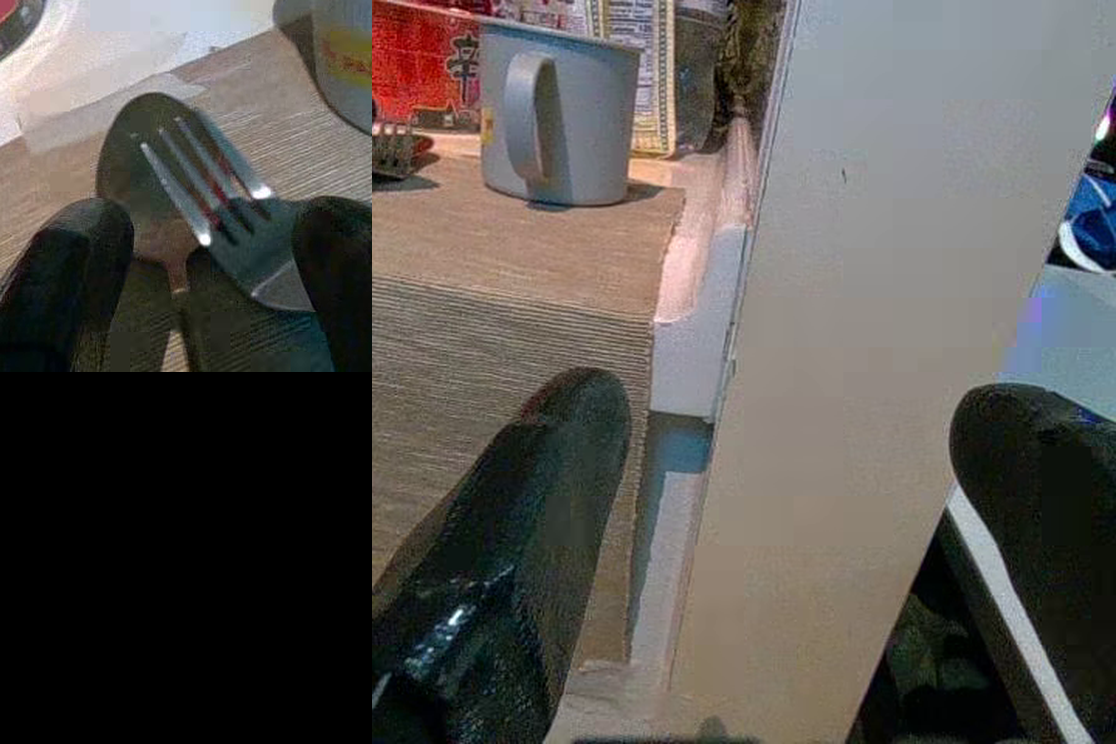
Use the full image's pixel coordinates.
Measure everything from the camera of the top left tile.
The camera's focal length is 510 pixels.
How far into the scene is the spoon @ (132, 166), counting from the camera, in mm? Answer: 172 millimetres
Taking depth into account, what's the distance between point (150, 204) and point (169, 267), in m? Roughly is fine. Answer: 0.02 metres
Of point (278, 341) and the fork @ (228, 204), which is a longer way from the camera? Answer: The fork @ (228, 204)
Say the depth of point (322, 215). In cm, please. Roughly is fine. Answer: 9 centimetres
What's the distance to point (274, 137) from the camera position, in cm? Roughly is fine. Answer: 17 centimetres
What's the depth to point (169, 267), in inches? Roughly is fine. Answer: 6 inches
